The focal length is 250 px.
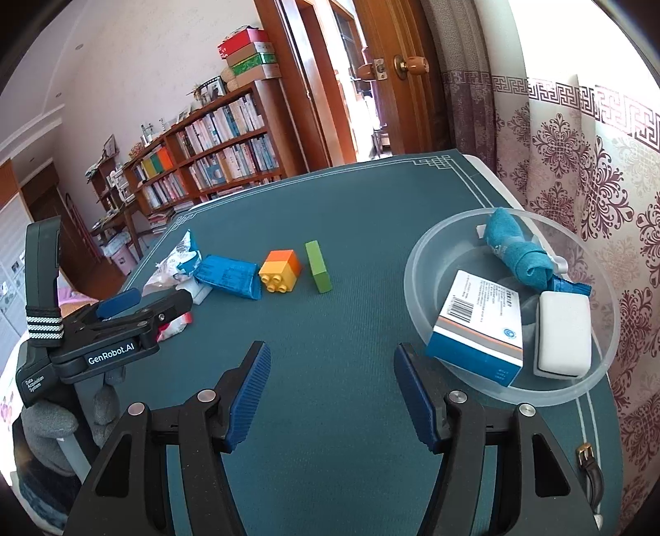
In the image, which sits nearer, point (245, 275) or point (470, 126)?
point (245, 275)

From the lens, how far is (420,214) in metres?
0.335

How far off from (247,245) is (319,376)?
0.267 metres

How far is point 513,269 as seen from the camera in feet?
0.601

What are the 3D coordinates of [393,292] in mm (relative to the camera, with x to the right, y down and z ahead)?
(64, 14, 252)

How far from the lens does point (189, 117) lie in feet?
3.705

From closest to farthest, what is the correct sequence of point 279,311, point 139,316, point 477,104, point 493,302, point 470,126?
point 139,316, point 493,302, point 279,311, point 477,104, point 470,126

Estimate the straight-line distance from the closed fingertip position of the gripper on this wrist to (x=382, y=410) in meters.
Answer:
0.085

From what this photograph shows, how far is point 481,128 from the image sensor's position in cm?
60.3

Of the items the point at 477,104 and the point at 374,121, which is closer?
the point at 477,104

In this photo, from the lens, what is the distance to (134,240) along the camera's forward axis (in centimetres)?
179.2

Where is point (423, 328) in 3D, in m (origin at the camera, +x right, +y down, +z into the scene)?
(0.067, 0.036, 0.174)

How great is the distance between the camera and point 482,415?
0.062 meters

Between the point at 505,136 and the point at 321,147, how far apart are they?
104.3 cm

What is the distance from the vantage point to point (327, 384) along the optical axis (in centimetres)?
20.0

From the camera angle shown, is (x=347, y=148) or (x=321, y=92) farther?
(x=347, y=148)

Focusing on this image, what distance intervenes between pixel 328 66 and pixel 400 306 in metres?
2.452

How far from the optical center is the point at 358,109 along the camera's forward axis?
7.917 ft

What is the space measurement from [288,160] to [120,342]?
133.2 cm

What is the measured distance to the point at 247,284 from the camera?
29.9 cm

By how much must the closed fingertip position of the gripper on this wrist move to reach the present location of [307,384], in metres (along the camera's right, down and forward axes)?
(-0.022, 0.054, 0.075)

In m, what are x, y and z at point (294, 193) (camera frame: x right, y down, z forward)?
(-0.075, -0.175, 0.493)

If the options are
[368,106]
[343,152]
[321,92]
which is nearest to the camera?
[321,92]

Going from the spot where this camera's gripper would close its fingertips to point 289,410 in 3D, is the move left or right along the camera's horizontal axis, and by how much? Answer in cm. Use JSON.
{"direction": "left", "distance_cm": 3.6}

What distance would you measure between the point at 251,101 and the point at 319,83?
0.440 meters

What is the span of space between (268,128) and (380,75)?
826 mm

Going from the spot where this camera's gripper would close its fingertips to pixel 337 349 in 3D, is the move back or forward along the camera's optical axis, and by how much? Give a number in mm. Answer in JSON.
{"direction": "forward", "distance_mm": 94}
